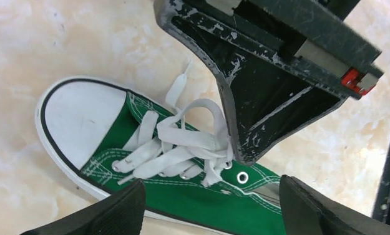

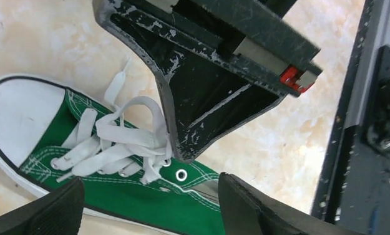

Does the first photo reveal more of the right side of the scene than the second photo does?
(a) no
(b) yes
a
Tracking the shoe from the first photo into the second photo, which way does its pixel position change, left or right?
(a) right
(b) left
b
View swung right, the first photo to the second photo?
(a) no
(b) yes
b
